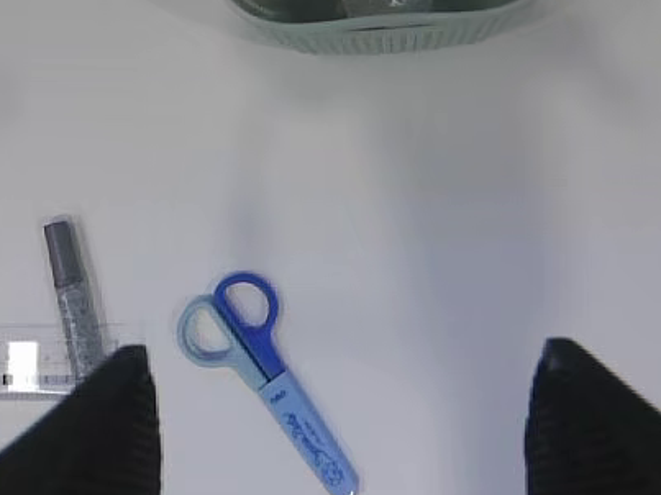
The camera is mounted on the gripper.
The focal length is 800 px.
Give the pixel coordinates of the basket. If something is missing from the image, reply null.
(309, 27)
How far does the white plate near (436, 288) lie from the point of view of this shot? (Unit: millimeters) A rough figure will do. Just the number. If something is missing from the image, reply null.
null
